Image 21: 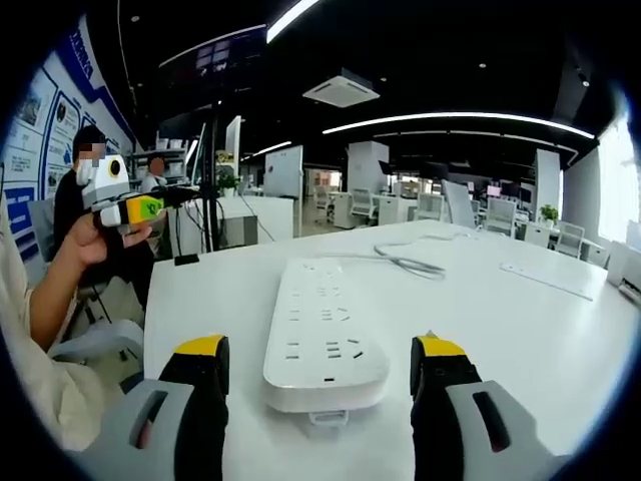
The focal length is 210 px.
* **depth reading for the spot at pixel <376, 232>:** 63 centimeters
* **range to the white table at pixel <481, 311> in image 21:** 20 centimeters
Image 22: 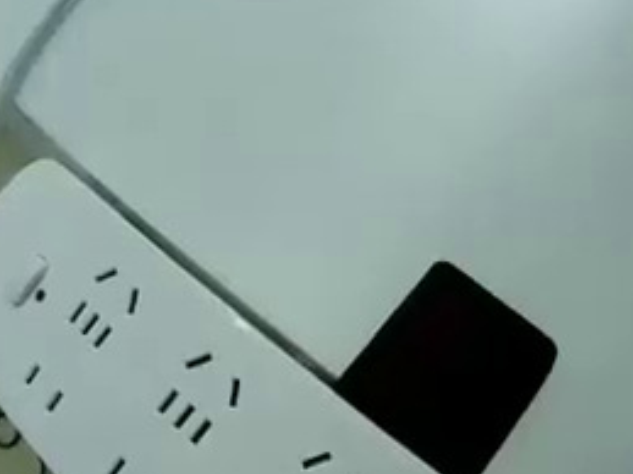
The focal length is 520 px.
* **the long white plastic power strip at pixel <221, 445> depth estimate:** 12 centimeters
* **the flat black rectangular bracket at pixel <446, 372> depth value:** 14 centimeters
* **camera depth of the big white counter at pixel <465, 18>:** 22 centimeters
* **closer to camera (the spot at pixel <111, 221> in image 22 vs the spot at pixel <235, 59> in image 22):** the spot at pixel <111, 221> in image 22
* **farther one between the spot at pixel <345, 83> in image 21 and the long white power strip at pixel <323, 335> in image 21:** the spot at pixel <345, 83> in image 21
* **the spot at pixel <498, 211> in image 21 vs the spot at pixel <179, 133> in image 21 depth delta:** 118 centimeters
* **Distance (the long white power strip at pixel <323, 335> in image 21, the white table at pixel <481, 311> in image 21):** 22 centimeters
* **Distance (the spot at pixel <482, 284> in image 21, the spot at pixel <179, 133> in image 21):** 144 centimeters
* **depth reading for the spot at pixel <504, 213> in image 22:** 17 centimeters
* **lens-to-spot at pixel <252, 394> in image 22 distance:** 13 centimeters
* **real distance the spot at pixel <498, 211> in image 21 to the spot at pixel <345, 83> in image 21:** 279 centimeters
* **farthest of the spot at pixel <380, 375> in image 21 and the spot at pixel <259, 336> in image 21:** the spot at pixel <259, 336> in image 21
